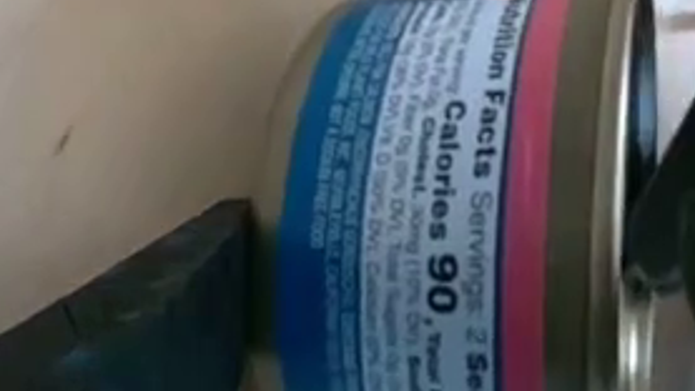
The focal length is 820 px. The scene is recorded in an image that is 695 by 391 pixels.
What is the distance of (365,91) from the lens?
0.353 ft

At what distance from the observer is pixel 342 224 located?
4.13 inches

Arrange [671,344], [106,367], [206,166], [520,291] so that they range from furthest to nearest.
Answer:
1. [671,344]
2. [206,166]
3. [520,291]
4. [106,367]

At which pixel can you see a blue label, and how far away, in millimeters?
[432,231], 100 millimeters

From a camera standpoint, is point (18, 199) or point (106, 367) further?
point (18, 199)

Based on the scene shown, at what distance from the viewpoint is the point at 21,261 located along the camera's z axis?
0.322 feet

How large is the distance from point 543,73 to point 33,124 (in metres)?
0.062

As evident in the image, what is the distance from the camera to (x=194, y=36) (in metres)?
0.116

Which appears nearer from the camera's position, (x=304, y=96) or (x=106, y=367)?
(x=106, y=367)

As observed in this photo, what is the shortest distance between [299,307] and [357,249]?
0.011 meters

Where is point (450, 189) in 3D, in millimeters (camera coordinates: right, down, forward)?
(13, -1, 100)

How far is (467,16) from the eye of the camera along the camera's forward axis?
0.356 ft

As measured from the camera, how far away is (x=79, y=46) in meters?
0.102

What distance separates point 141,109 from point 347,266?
0.114 feet

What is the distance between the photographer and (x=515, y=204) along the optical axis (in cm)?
9.7

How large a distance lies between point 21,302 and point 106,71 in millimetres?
30

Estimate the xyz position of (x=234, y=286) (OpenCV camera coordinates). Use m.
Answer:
(-0.013, 0.010, 0.098)

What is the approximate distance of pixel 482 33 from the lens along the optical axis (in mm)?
105
